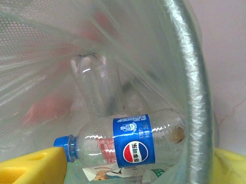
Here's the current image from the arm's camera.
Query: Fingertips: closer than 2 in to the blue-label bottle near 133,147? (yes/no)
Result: No.
